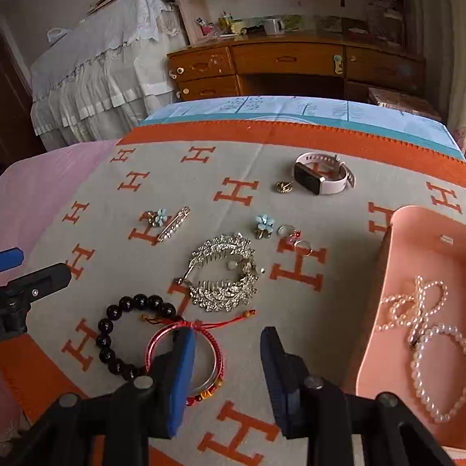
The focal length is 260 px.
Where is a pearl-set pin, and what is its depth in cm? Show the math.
Position in the image: (176, 226)
Endpoints: (158, 242), (189, 208)
Size in the image = √((189 - 158)² + (242 - 208)²) = 46 px
Actual size ≈ 5.2 cm
Distance = focal length × actual size / size in the image = 260 × 5.2 / 46 = 29.4 cm
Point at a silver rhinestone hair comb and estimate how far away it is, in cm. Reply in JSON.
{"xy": [221, 272], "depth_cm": 23.1}
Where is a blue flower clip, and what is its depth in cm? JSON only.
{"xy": [263, 224], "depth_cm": 23.4}
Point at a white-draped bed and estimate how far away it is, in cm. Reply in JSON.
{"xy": [100, 79], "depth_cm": 105.6}
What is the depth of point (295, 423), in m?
0.07
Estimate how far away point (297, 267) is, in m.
0.22
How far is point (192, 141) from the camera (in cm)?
38.4
